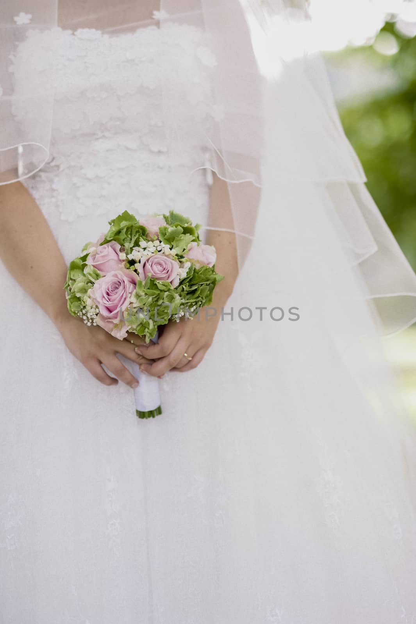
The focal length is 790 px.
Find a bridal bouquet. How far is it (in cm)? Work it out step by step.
Pixel: (141, 283)
Edges: (136, 412), (172, 210)
Span in the image = √((172 - 136)² + (412 - 210)²) = 205 px
Physical span ≈ 28.5 cm
Depth = focal length × physical span / span in the image = 790 × 28.5 / 205 = 109.8 cm
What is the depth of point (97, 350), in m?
1.16
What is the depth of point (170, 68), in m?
1.22
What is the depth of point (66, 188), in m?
1.25
